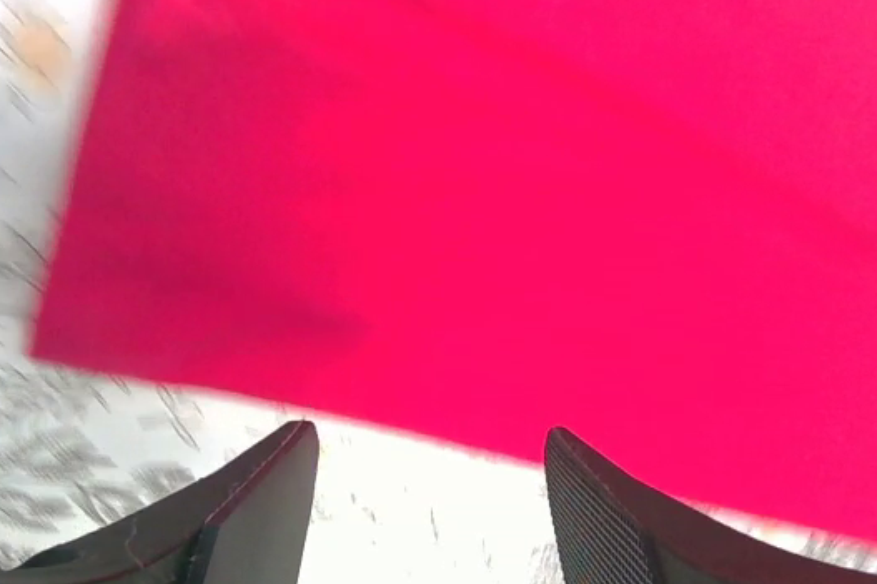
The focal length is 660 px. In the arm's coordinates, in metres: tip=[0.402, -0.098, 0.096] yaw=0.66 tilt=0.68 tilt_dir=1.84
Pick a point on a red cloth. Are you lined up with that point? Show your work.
Red cloth: pixel (641, 203)
Where the gripper would land if lowered vertically: (360, 357)
Gap right in the image ≈ 0.101 m
Gap up in the image ≈ 0.051 m
Image right, in the arm's axes = (cos(yaw), sin(yaw)) = (cos(0.66), sin(0.66)) = (0.790, 0.613)
Image up, in the arm's axes = (-sin(yaw), cos(yaw)) = (-0.613, 0.790)
Move = gap right · image right + gap up · image up = 0.101 · (0.790, 0.613) + 0.051 · (-0.613, 0.790) = (0.049, 0.102) m
New position = tip + move = (0.402, -0.098) + (0.049, 0.102) = (0.451, 0.004) m
Distance to move = √(0.049² + 0.102²) = 0.113 m
Lined up (within 0.02 m)? 0.113 ≥ 0.02, so no
